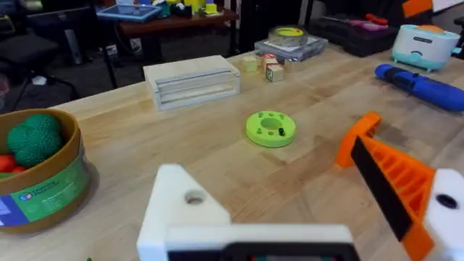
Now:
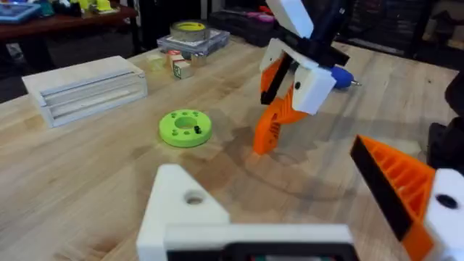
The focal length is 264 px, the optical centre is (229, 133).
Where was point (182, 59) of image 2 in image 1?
[276, 62]
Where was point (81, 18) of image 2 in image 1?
[190, 19]
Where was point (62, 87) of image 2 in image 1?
[172, 78]
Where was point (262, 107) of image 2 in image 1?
[352, 119]
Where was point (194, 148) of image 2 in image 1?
[275, 149]
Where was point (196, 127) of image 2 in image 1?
[280, 129]
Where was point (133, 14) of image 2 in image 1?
[234, 17]
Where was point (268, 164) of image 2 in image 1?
[350, 179]
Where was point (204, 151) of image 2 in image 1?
[284, 154]
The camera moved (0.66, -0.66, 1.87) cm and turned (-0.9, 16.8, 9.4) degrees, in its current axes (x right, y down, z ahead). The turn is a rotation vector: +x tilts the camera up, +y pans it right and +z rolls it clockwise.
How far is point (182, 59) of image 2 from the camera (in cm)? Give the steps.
In image 1: (276, 62)
Lens distortion: small
With the camera's turn undone = (276, 62) rotated by (0.9, -16.8, -9.4) degrees = (186, 57)
Shift in x = 186 − 182 = 4 px, too small to triangulate
Estimated depth ≈ 63.4 cm
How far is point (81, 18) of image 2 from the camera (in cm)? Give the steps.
In image 1: (190, 19)
Lens distortion: small
With the camera's turn undone = (190, 19) rotated by (0.9, -16.8, -9.4) degrees = (83, 17)
Shift in x = 83 − 81 = 2 px, too small to triangulate
Estimated depth ≈ 130.0 cm
